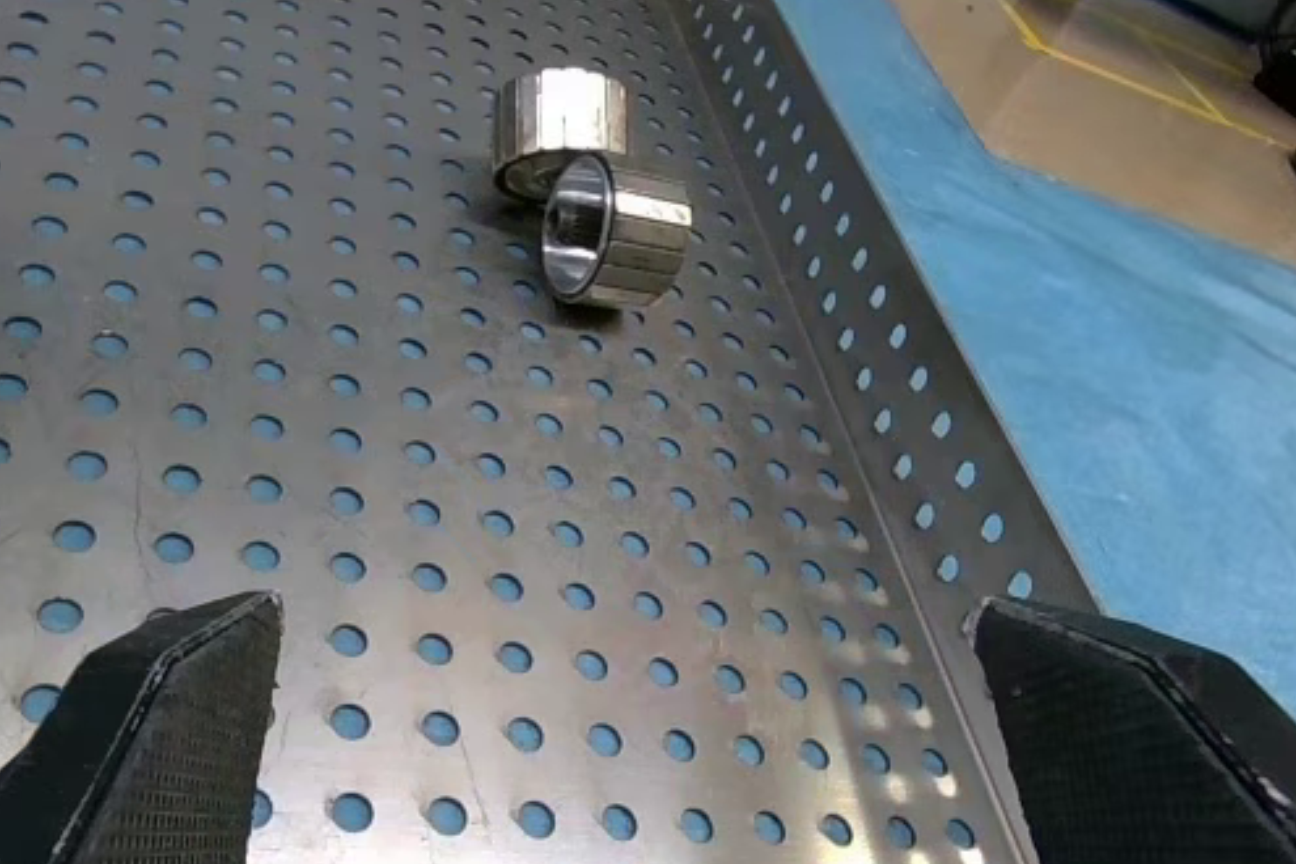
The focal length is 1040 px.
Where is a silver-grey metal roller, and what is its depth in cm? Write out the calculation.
Position in the image: (556, 113)
Edge pixels: (493, 136), (634, 136)
Size in the image = 634 - 493 = 141 px
Physical size: about 3.4 cm
Distance = focal length * physical size / size in the image = 1040 * 3.4 / 141 = 25.1 cm
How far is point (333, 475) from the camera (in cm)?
19.2
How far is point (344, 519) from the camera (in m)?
0.186
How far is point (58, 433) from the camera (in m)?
0.175
